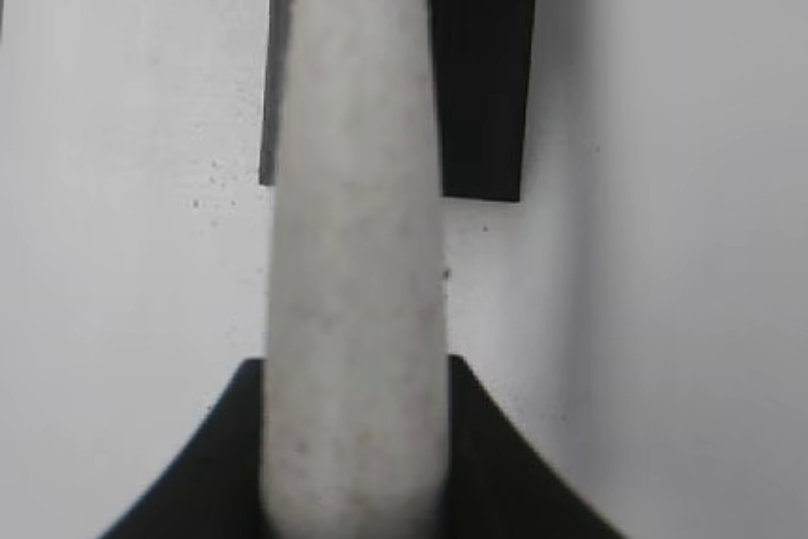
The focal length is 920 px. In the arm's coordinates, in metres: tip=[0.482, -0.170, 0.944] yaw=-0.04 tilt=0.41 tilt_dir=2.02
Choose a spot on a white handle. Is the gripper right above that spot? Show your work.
White handle: pixel (353, 274)
Spot straight below the gripper: (356, 430)
Offset right in the image ≈ 0.007 m
Offset up in the image ≈ 0.024 m
Image right, in the arm's axes = (cos(yaw), sin(yaw)) = (cos(-0.04), sin(-0.04)) = (0.999, -0.040)
Image up, in the arm's axes = (-sin(yaw), cos(yaw)) = (0.040, 0.999)
Move = offset right × image right + offset up × image up = 0.007 × (0.999, -0.040) + 0.024 × (0.040, 0.999) = (0.008, 0.024) m
Target = tip + move = (0.482, -0.170) + (0.008, 0.024) = (0.490, -0.146) m
Length of the move = √(0.008² + 0.024²) = 0.025 m
Lined up (within 0.02 m)? 0.025 ≥ 0.02, so no
